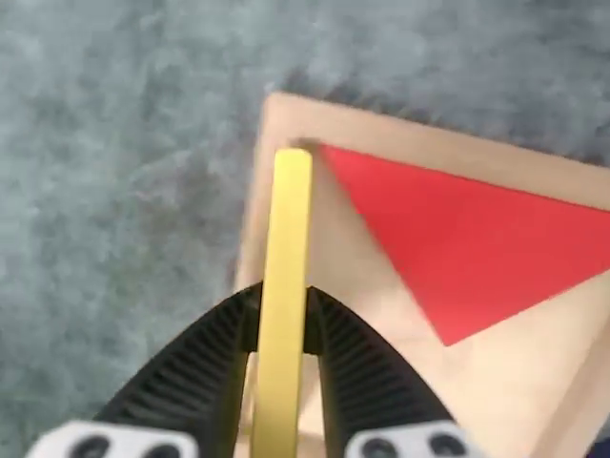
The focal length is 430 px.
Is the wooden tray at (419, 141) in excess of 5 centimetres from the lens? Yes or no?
Yes

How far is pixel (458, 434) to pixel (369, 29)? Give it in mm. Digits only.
92

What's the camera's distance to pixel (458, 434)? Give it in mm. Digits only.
75

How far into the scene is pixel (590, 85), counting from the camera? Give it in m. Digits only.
0.110

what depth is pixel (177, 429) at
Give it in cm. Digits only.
7.6

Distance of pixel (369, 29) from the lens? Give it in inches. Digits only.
4.3

